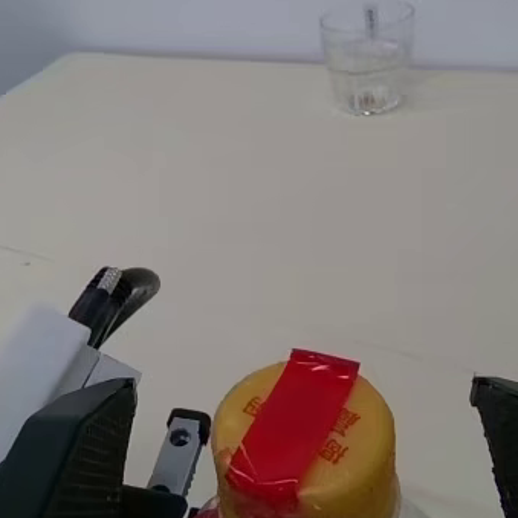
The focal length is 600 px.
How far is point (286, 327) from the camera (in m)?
0.376
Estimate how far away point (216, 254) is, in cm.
44.4
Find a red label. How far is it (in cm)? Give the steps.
Pixel: (300, 414)
Edge pixels: (258, 405), (324, 440)
Apparent span = sqrt((324 - 258)**2 + (440 - 405)**2) = 75 px
Actual span ~ 1.2 cm
Distance = focal length * actual span / apparent span = 600 * 1.2 / 75 = 9.6 cm
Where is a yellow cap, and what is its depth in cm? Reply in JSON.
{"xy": [344, 511], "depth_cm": 8.9}
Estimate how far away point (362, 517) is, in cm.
9.2
